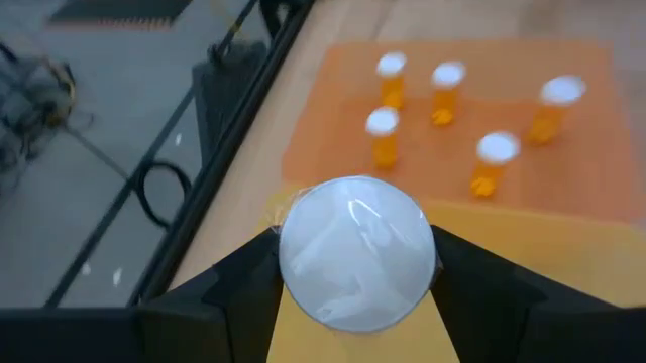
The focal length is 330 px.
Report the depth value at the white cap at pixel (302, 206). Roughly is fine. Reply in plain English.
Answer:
It's about 9 centimetres away.
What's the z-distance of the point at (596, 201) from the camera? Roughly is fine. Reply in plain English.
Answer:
27 centimetres from the camera.
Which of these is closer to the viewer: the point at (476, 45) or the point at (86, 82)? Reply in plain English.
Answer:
Pretty sure it's the point at (476, 45).
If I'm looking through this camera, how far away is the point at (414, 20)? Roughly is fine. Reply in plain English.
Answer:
Roughly 45 centimetres from the viewpoint.
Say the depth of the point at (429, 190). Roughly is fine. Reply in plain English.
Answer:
Estimated at 31 centimetres.
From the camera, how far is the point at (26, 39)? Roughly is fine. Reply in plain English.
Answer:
Depth: 279 centimetres.
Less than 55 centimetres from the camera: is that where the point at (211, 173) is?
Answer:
yes
